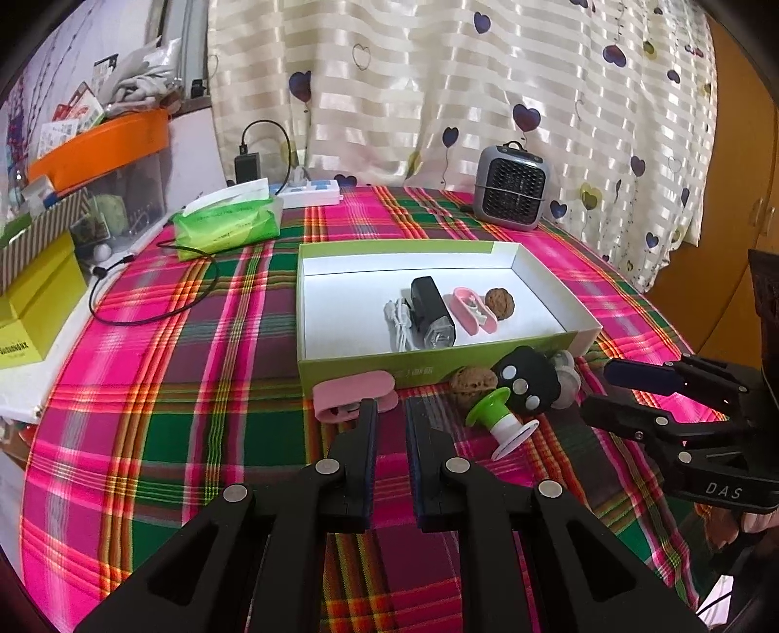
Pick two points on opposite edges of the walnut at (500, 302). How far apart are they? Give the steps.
True size ≈ 2.9 cm
Edge pixels: (490, 290), (511, 315)
Size in the image = √((511 - 490)² + (315 - 290)²) = 33 px
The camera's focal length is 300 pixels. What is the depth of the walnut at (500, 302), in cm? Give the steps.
Depth = focal length · true size / size in the image = 300 · 2.9 / 33 = 26.4 cm
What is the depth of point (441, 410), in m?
0.19
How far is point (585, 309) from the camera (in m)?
0.23
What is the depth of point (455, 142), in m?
0.50
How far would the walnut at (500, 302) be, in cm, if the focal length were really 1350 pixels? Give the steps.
Depth = focal length · true size / size in the image = 1350 · 2.9 / 33 = 118.6 cm
